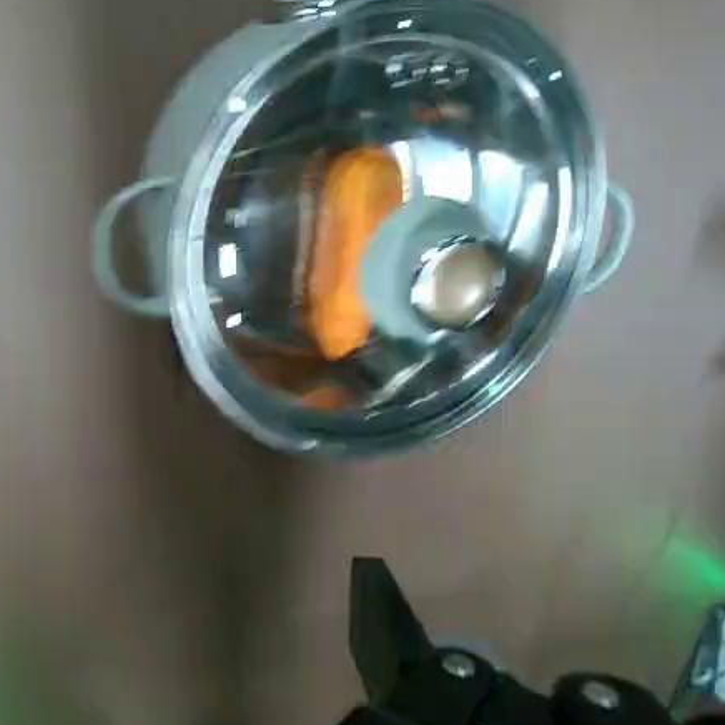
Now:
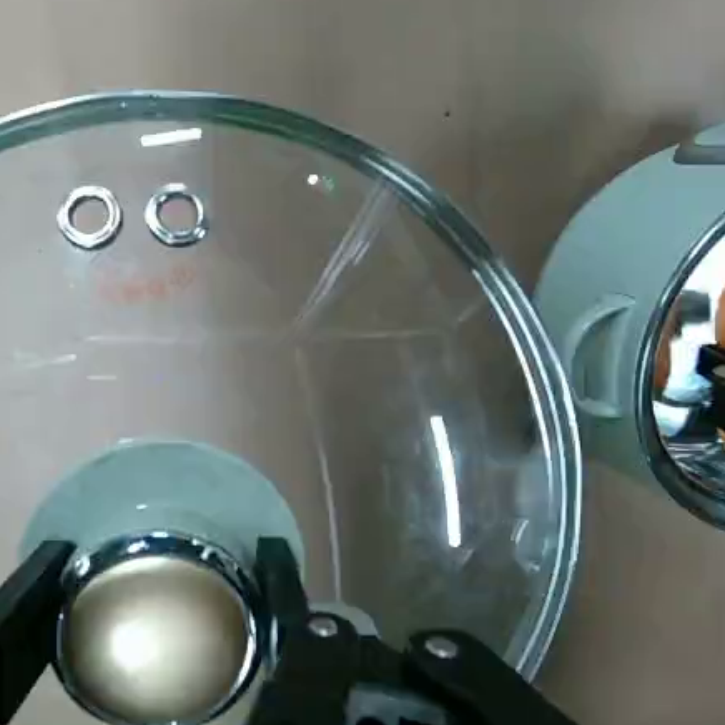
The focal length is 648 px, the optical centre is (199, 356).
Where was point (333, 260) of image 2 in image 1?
out of view
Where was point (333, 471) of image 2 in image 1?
out of view
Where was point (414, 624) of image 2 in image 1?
out of view
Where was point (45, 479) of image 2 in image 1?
out of view
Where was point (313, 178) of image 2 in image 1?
out of view
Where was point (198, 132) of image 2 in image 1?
out of view
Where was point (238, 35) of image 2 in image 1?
out of view
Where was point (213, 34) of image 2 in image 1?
out of view
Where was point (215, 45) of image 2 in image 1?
out of view
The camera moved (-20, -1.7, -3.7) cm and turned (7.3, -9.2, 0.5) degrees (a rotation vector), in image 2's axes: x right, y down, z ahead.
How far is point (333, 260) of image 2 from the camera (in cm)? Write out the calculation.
In image 1: out of view, so can't triangulate
Depth ≈ 20.6 cm
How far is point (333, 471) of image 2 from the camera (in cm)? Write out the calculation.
In image 1: out of view, so can't triangulate
Depth ≈ 24.0 cm
